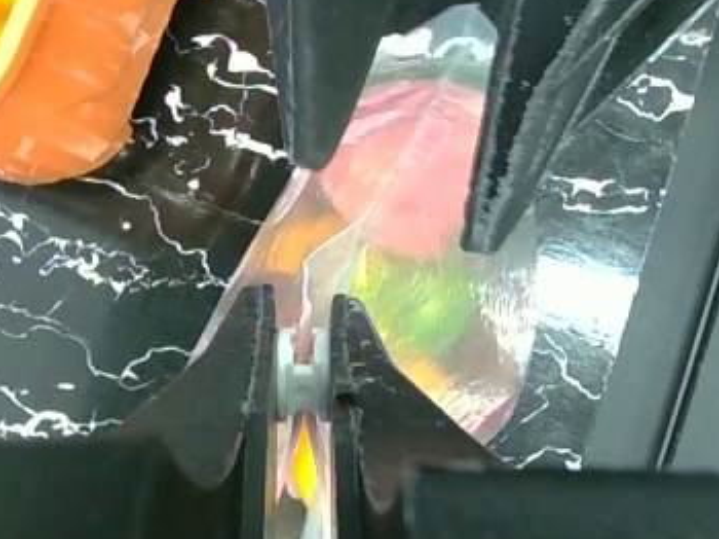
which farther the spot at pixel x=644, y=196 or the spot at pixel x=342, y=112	the spot at pixel x=644, y=196
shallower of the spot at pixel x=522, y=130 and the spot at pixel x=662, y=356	the spot at pixel x=522, y=130
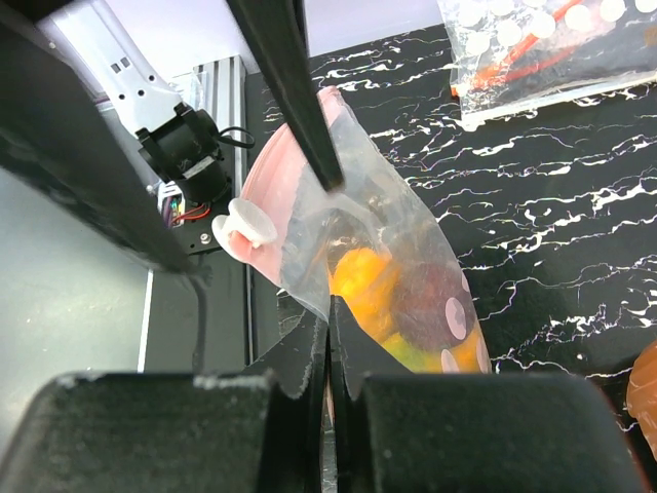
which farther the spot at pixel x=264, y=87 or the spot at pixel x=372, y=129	the spot at pixel x=264, y=87
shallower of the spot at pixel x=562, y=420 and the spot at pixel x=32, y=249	the spot at pixel x=562, y=420
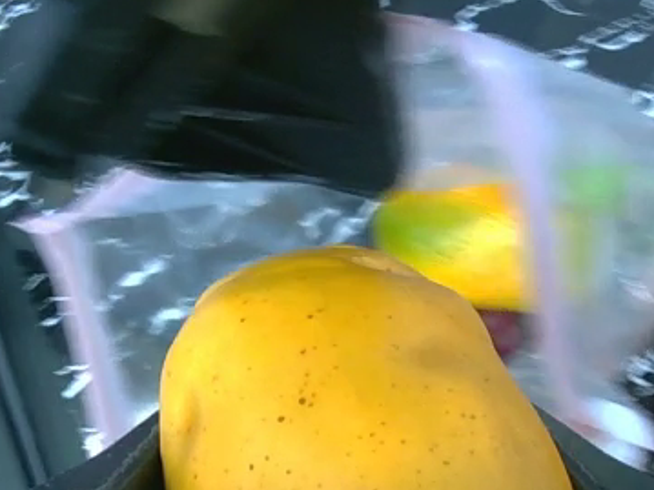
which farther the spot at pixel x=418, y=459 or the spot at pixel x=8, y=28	the spot at pixel x=8, y=28
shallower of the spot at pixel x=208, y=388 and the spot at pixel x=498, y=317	the spot at pixel x=208, y=388
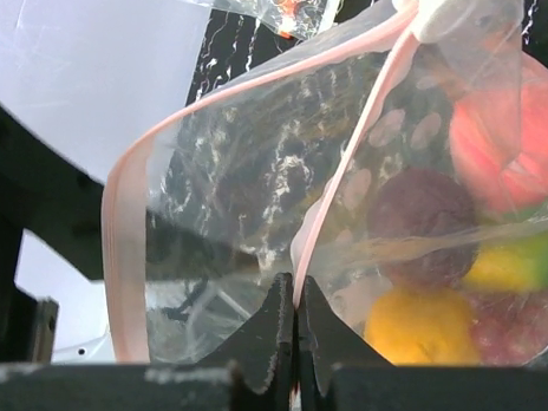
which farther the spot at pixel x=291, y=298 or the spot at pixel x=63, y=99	the spot at pixel x=63, y=99
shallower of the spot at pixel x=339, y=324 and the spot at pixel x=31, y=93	the spot at pixel x=339, y=324
